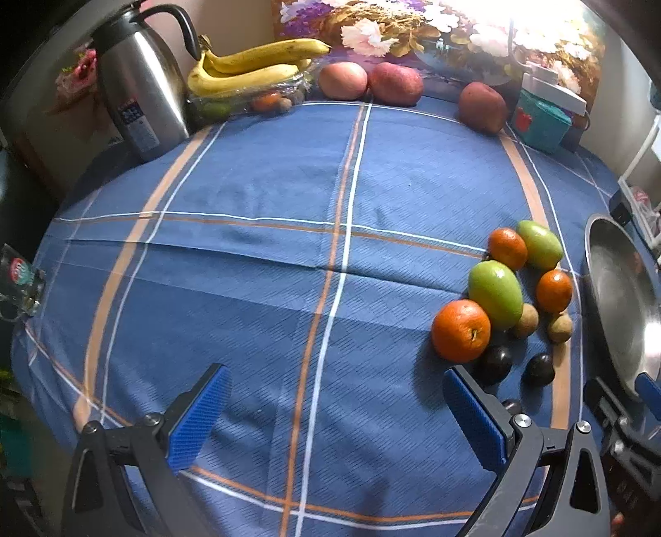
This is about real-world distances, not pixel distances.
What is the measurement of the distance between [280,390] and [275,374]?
1.1cm

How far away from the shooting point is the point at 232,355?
16.2 centimetres

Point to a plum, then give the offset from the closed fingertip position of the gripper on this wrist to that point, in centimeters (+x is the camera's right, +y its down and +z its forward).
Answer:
(496,364), offset (10.4, 1.2, 0.3)

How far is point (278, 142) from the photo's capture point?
0.253 meters

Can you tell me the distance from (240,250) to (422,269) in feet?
0.471

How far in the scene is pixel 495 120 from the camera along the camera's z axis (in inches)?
9.21

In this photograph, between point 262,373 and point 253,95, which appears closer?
point 262,373

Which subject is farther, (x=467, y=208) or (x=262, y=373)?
(x=467, y=208)

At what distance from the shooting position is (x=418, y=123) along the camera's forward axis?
26.3 cm

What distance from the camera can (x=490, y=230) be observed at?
0.194m

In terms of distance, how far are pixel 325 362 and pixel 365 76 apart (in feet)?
1.217

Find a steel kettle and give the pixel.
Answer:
[141,91]

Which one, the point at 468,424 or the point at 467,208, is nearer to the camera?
the point at 468,424

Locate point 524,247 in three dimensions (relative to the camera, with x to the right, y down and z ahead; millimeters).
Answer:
(149, -34, 157)

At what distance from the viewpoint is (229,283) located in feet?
0.604

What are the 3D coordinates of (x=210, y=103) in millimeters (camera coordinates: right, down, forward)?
(-178, -270, 258)

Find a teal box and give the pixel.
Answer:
(541, 120)

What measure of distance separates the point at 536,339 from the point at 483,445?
145mm

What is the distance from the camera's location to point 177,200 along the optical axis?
0.227 meters

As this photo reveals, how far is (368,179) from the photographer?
221mm
